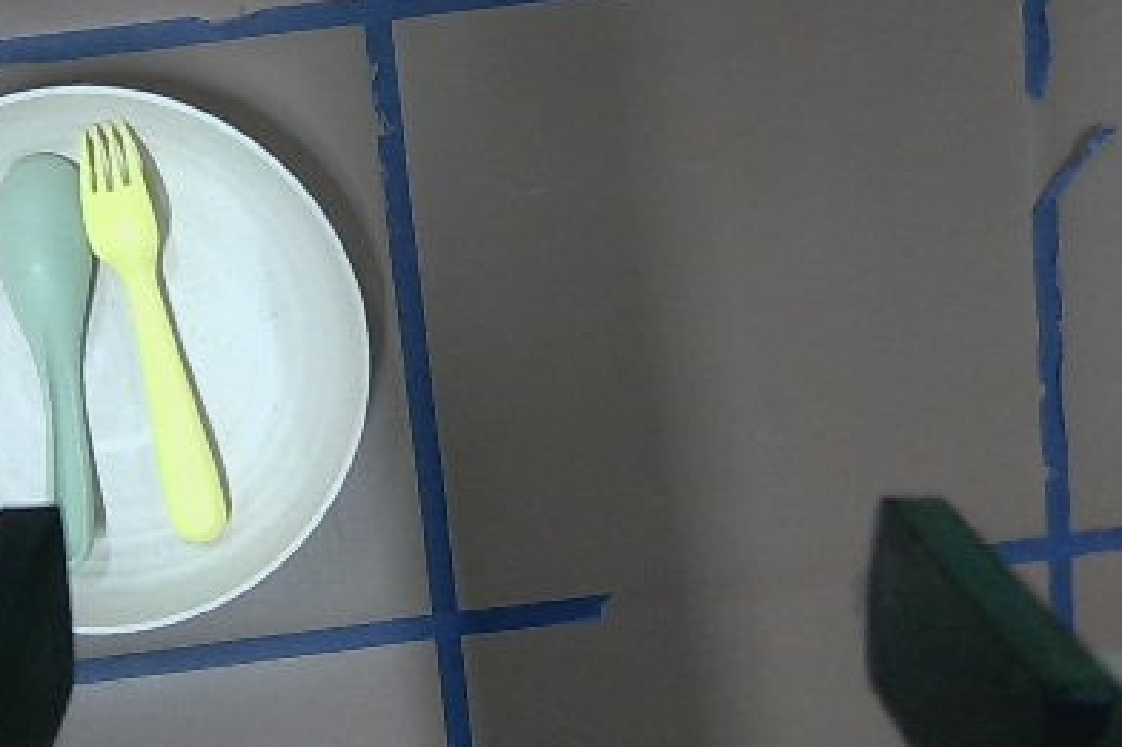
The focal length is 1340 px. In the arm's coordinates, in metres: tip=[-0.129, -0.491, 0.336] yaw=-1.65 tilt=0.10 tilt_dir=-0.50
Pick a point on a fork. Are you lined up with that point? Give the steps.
Fork: at (113, 190)
Where the gripper would land: (385, 216)
Gap right in the picture ≈ -0.096 m
Gap up in the picture ≈ 0.013 m
Picture right, in the arm's axes = (cos(yaw), sin(yaw)) = (cos(-1.65), sin(-1.65)) = (-0.079, -0.997)
Picture up, in the arm's axes = (-sin(yaw), cos(yaw)) = (0.997, -0.079)
Move = gap right · picture right + gap up · picture up = -0.096 · (-0.079, -0.997) + 0.013 · (0.997, -0.079) = (0.021, 0.095) m
New position = tip + move = (-0.129, -0.491) + (0.021, 0.095) = (-0.108, -0.396) m
Distance to move = √(0.021² + 0.095²) = 0.097 m
Lined up (within 0.02 m)? 0.097 ≥ 0.02, so no
